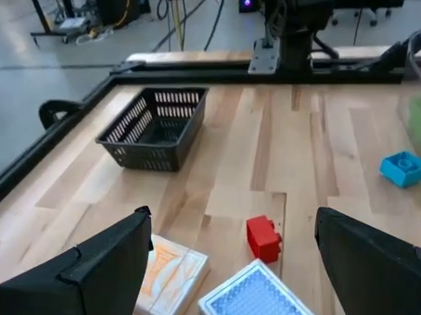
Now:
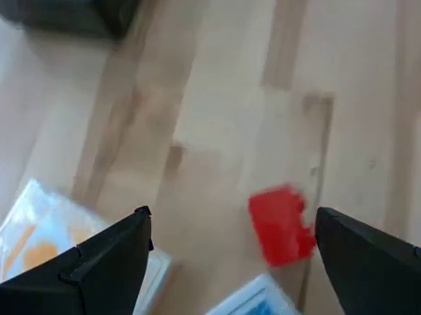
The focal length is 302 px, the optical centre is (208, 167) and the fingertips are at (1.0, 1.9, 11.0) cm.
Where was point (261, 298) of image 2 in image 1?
[257, 268]
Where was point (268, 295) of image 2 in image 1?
[260, 267]
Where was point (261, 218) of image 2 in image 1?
[253, 234]
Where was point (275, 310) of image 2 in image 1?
[264, 273]
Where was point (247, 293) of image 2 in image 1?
[249, 267]
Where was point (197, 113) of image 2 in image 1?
[217, 201]
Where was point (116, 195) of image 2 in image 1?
[174, 238]
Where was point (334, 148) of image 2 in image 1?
[289, 214]
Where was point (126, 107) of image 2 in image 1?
[180, 199]
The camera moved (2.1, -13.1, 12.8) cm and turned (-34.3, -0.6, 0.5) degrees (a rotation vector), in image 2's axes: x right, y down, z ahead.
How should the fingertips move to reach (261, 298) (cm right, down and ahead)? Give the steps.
In image 1: (257, 268)
Lens distortion: small
With the camera's turn undone = (257, 268) rotated by (34.3, 0.6, -0.5) degrees = (260, 81)
Parallax in y = 81 - 298 = -217 px
Pixels from centre = 81 - 167 = -86 px
Depth = (focal length × move down - pixels from centre × move ahead) / parallax = (302 × (-13.1) - (-86) × 12.8) / (-217) = (-3956.2 - (-1100.8)) / (-217) = -2855.4 / (-217) = 13.2 cm
Right of the camera = (x - centre x) × depth / focal length = (261 - 208) × 13.2 / 302 = 2.3 cm
Down from the camera = (y - centre y) × depth / focal length = (298 - 167) × 13.2 / 302 = 5.7 cm
From the fingertips = (right, down, depth) - fingertips = (2.3, 5.7, 13.2) - (1.0, 1.9, 11.0) = (1.3, 3.8, 2.2) cm
Is that point where the fingertips would close? no
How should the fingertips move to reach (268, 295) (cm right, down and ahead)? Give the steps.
In image 1: (260, 267)
Lens distortion: small
With the camera's turn undone = (260, 267) rotated by (34.3, 0.6, -0.5) degrees = (263, 80)
Parallax in y = 80 - 295 = -215 px
Pixels from centre = 80 - 167 = -87 px
Depth = (focal length × move down - pixels from centre × move ahead) / parallax = (302 × (-13.1) - (-87) × 12.8) / (-215) = (-3956.2 - (-1113.6)) / (-215) = -2842.6 / (-215) = 13.2 cm
Right of the camera = (x - centre x) × depth / focal length = (268 - 208) × 13.2 / 302 = 2.6 cm
Down from the camera = (y - centre y) × depth / focal length = (295 - 167) × 13.2 / 302 = 5.6 cm
From the fingertips = (right, down, depth) - fingertips = (2.6, 5.6, 13.2) - (1.0, 1.9, 11.0) = (1.6, 3.7, 2.2) cm
Is that point where the fingertips would close? no
